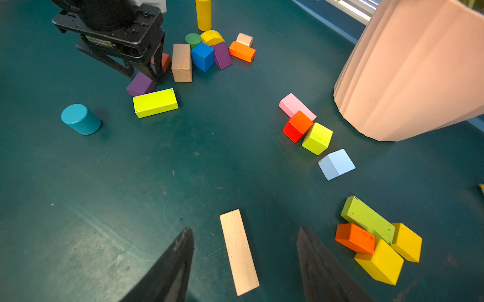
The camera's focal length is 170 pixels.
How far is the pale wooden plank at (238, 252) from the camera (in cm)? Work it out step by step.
True size ≈ 2.5 cm
Edge pixels: (228, 255), (249, 249)
Size in the image = √((249 - 228)² + (255 - 249)²) = 22 px
Depth = focal length · true size / size in the image = 170 · 2.5 / 22 = 19.3 cm
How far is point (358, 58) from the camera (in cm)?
25.7
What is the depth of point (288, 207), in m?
0.23
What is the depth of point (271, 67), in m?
0.36
